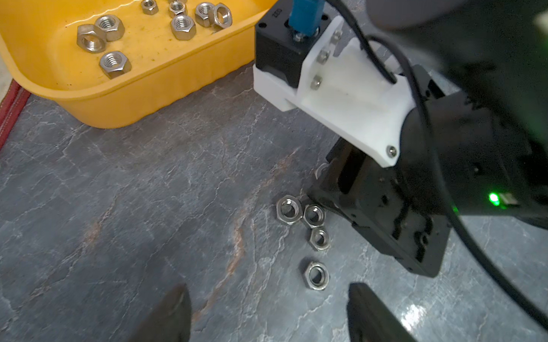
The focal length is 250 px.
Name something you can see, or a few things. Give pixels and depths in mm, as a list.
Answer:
- grey veined counter [97,223]: 201 mm
- yellow box [136,97]: 195 mm

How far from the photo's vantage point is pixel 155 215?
0.209 m

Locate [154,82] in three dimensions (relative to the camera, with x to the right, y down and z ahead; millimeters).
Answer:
(-95, -66, 195)

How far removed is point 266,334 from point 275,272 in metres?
0.039

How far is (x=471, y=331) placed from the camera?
0.699ft

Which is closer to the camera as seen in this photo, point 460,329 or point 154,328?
point 154,328

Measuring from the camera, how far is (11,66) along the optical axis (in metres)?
0.164

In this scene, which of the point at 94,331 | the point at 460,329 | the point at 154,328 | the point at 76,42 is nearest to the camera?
the point at 154,328

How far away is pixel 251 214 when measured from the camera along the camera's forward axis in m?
0.220

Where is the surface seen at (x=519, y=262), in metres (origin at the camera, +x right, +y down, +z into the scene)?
(0.217, 0.075, 0.238)

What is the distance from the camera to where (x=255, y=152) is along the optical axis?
0.240 metres

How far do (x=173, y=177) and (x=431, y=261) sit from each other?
0.640 feet

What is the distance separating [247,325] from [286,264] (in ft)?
0.163

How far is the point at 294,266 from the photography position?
0.211m

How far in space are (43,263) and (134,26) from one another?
0.749ft

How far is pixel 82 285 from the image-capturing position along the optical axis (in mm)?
186

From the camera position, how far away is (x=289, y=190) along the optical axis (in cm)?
23.2

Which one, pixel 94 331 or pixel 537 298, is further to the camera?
pixel 537 298
